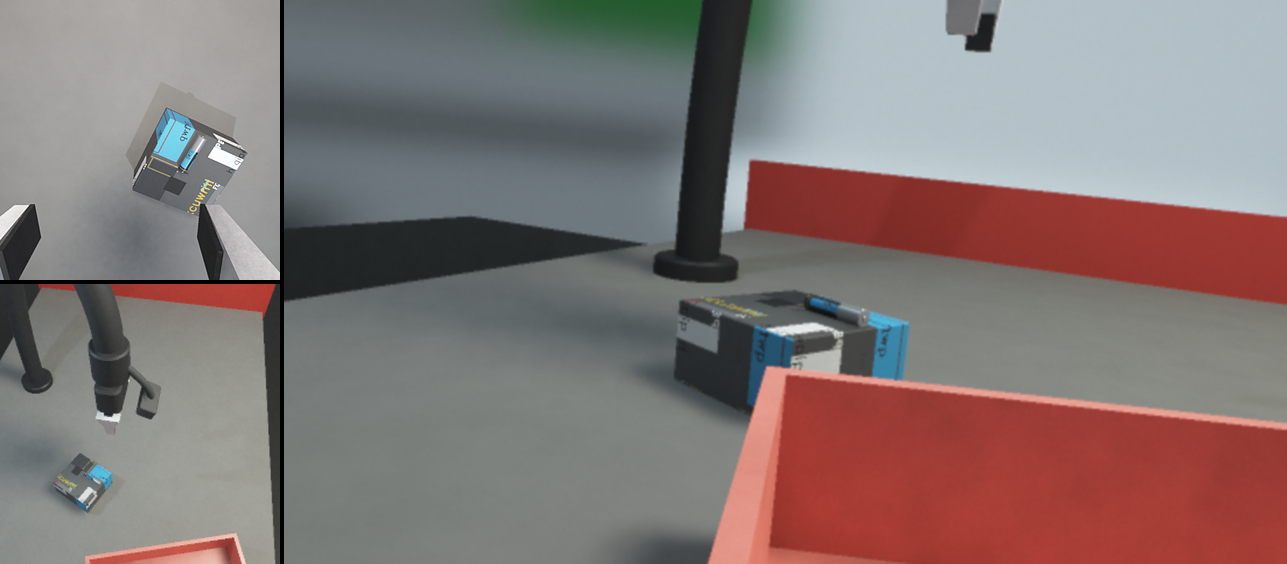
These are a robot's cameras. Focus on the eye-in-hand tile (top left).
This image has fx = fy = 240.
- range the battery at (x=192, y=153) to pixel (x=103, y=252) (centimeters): 24.1
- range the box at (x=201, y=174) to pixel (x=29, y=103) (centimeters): 22.6
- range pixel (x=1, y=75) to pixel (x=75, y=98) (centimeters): 9.0
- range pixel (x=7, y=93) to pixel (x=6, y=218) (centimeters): 25.5
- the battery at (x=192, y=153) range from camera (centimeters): 25.2
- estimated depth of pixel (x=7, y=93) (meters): 0.293
